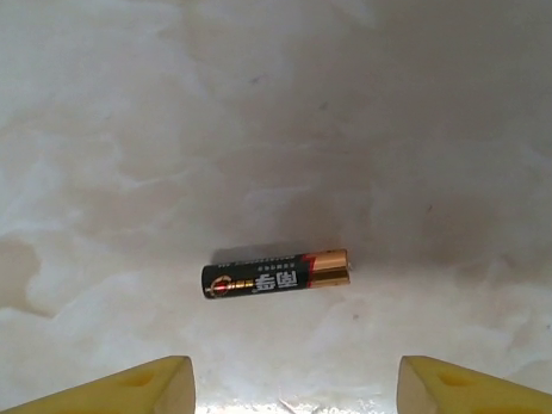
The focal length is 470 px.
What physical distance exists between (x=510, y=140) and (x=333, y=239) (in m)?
0.058

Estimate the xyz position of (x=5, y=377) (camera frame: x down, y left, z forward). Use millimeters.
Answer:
(57, 90, 159)

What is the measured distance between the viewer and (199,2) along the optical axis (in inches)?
5.49

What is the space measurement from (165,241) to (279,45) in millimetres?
69

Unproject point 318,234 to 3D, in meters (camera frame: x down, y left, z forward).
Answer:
(0.008, -0.013, 0.141)

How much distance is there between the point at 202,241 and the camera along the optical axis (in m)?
0.146

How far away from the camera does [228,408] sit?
0.149 m

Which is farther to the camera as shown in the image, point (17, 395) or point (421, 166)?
point (17, 395)

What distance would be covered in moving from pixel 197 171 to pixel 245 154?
1.6 centimetres

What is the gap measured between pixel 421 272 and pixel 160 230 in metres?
0.080

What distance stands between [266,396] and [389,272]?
5.5 cm

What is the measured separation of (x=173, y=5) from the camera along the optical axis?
0.140 m

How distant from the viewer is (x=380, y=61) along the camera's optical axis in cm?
13.4

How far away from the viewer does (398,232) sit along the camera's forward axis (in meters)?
0.137

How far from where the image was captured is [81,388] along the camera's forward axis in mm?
78

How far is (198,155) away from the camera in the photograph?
0.471ft

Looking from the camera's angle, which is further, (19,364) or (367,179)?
(19,364)

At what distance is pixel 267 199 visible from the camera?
0.465 feet

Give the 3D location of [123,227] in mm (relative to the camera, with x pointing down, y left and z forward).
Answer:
(6, 48, 149)

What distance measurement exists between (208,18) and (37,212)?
82 mm
